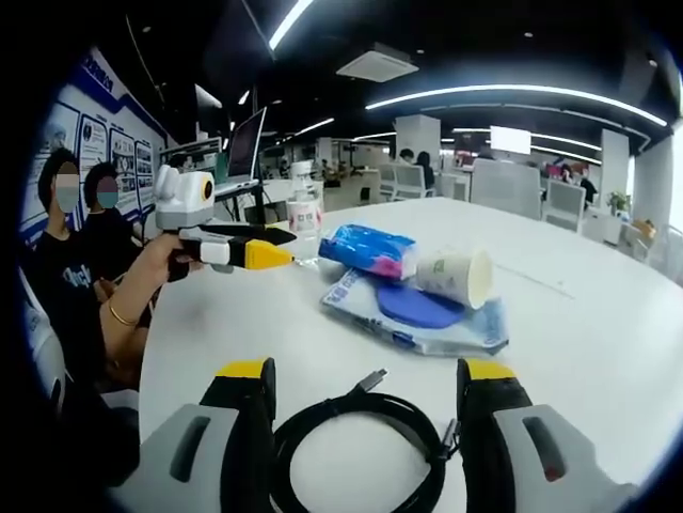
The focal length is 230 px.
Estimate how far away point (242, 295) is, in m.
0.311
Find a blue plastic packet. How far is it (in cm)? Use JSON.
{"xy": [387, 255], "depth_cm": 29.2}
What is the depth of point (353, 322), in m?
0.254
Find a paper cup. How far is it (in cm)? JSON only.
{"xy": [459, 277], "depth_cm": 23.1}
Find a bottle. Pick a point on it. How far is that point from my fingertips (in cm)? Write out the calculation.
Where the fingertips would meet: at (379, 354), depth ≈ 12.8 cm
Bottle: at (304, 213), depth ≈ 35.5 cm
Forward = object depth − fingertip depth = 35.5 − 12.8 = 22.7 cm
Right of the fingertips ≈ -10.2 cm
Down from the fingertips ≈ -13.4 cm
Straight-line distance = √(forward² + right² + down²) = √(22.7² + (-10.2)² + (-13.4)²) = 28.3 cm
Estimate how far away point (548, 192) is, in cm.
168.0
